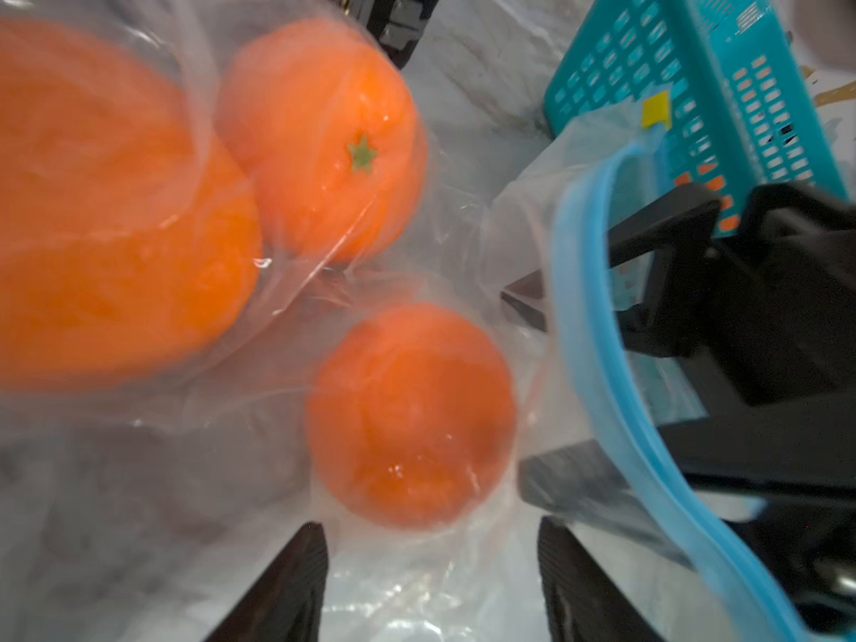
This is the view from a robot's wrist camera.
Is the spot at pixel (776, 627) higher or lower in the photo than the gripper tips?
In the photo, the spot at pixel (776, 627) appears lower than the gripper tips.
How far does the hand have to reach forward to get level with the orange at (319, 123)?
I'd say 6.0 cm.
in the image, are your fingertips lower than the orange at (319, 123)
Yes.
